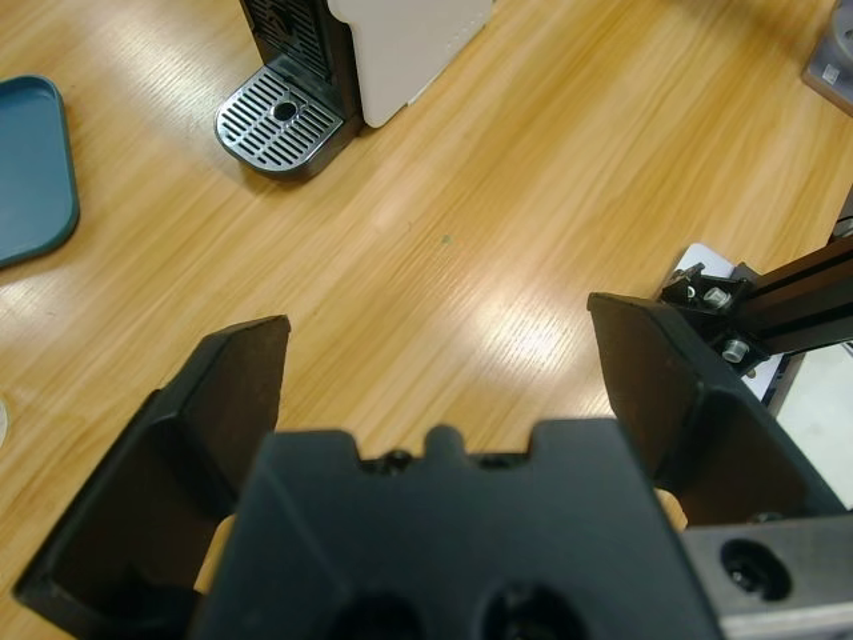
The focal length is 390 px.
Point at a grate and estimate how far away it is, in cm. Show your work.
Pixel: (271, 123)
Edges: (232, 96), (312, 154)
Size in pixels = √((312 − 232)² + (154 − 96)²) = 99 px
True size ≈ 8.0 cm
Distance = focal length × true size / size in pixels = 390 × 8.0 / 99 = 31.5 cm
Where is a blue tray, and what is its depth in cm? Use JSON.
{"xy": [40, 210], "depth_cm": 30.2}
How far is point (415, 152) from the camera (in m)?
0.342
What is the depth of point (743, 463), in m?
0.070
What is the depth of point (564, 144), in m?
0.355
